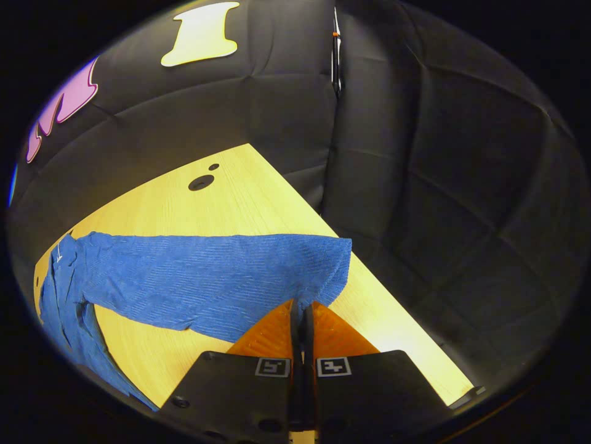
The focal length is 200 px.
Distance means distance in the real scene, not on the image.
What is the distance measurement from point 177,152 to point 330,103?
440mm

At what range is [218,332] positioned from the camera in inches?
5.27

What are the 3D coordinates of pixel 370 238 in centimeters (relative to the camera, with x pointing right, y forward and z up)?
(27.2, 67.7, -6.8)

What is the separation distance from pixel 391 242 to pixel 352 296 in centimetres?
51.9

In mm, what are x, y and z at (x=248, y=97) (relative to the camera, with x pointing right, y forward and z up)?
(-110, 366, 333)

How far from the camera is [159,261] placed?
0.641 ft

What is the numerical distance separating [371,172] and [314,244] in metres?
0.439

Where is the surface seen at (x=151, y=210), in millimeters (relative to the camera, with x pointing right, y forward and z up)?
(-261, 286, 26)

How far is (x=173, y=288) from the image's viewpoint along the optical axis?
0.552 feet

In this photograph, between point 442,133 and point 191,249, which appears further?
point 442,133

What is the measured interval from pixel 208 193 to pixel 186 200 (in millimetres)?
41

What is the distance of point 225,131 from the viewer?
411mm

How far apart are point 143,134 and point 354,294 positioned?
1.685ft

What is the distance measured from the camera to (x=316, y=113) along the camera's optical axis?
18.93 inches

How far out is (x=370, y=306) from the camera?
0.145 meters

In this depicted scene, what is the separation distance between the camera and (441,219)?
0.411 m

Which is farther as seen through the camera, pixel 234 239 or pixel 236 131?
pixel 236 131

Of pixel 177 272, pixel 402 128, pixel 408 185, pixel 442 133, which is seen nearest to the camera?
pixel 177 272

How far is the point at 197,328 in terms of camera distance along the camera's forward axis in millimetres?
136

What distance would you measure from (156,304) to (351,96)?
633mm

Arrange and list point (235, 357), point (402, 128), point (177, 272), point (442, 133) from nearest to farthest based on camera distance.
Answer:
1. point (235, 357)
2. point (177, 272)
3. point (442, 133)
4. point (402, 128)

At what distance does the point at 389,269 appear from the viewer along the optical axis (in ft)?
2.086

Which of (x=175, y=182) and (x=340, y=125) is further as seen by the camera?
(x=340, y=125)
